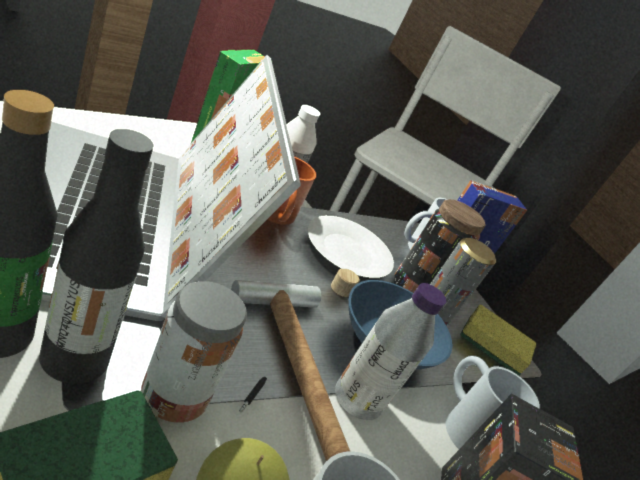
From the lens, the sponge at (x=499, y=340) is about 75.7 centimeters away.
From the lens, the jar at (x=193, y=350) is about 42.7 centimeters away.
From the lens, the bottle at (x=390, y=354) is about 52.8 centimeters away.
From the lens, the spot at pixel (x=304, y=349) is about 58.7 centimeters away.
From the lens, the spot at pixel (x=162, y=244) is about 64.9 centimeters away.
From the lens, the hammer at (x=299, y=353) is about 58.2 centimeters away.
